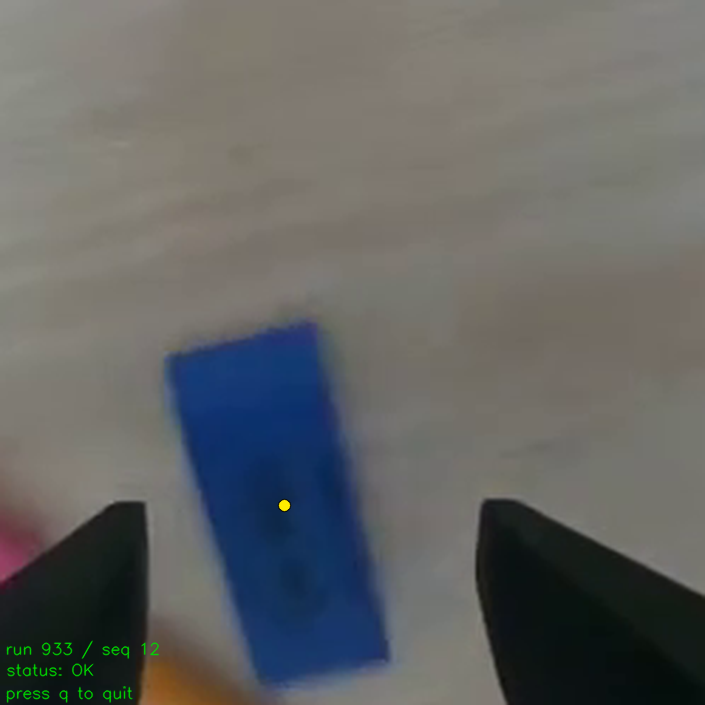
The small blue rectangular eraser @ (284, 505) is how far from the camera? around 12.4 cm
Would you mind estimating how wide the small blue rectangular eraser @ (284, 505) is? around 2.0 cm
